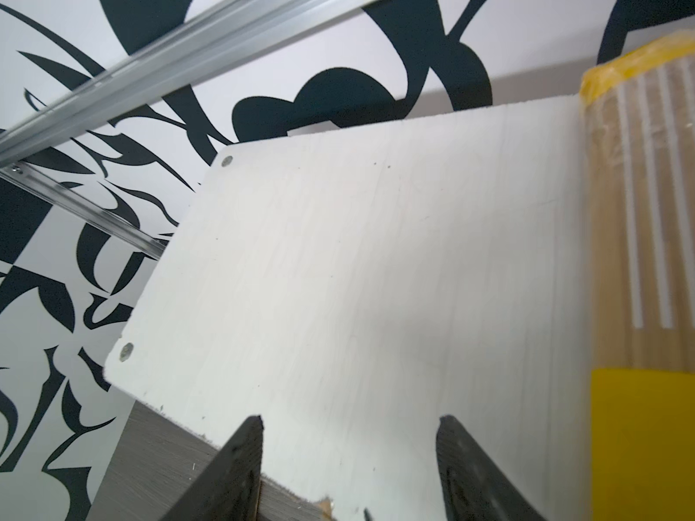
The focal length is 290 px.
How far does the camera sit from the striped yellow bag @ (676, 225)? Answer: 84 mm
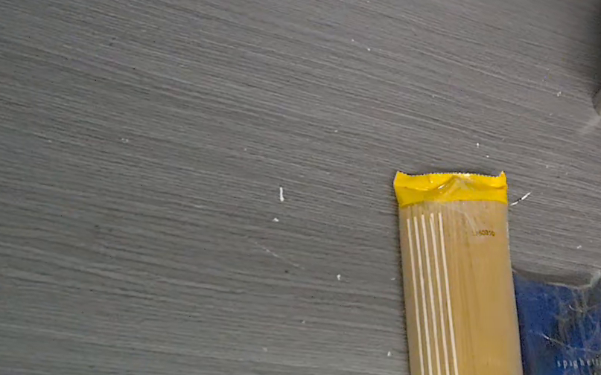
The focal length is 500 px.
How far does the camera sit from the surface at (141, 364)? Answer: 327 mm
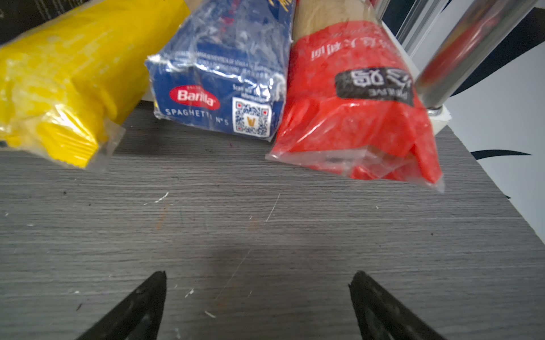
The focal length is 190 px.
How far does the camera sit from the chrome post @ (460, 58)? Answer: 118 mm
